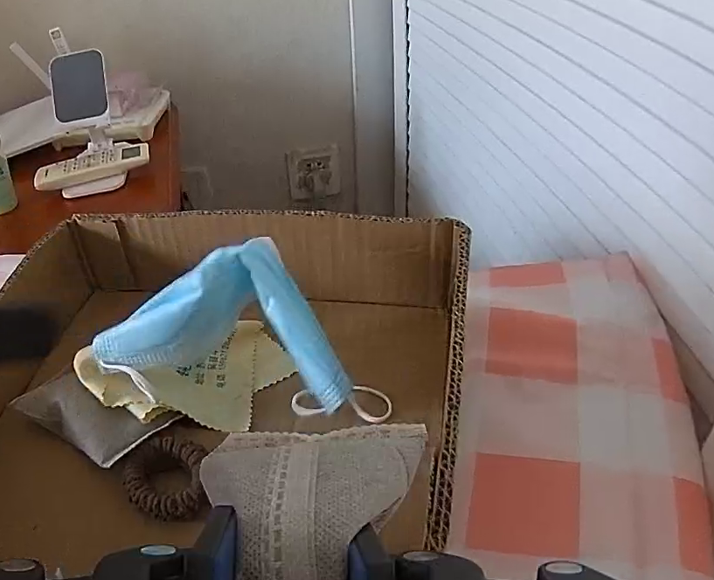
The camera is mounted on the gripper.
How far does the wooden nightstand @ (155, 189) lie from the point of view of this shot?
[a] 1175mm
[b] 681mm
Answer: [b] 681mm
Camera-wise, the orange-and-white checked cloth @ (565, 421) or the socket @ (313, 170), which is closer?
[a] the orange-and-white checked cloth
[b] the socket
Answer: [a] the orange-and-white checked cloth
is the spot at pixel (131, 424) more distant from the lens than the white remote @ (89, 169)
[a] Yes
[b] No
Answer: [b] No
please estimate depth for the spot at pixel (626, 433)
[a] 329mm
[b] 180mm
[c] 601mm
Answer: [a] 329mm
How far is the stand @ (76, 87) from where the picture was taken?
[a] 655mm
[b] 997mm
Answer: [a] 655mm
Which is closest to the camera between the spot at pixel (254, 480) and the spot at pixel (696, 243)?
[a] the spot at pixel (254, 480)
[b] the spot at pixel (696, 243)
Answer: [a] the spot at pixel (254, 480)
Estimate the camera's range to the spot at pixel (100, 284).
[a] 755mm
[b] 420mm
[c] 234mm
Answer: [b] 420mm
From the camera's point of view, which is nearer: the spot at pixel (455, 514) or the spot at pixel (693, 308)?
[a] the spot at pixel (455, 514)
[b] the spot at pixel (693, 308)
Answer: [a] the spot at pixel (455, 514)
